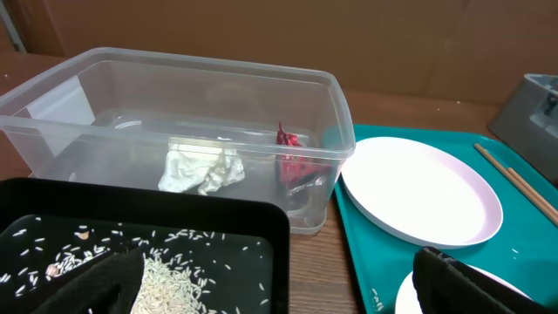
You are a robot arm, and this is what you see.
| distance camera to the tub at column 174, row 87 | 0.388 metres |
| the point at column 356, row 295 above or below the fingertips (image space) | below |
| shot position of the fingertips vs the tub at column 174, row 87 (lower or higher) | lower |
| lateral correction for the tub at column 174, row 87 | 0.145 metres left |
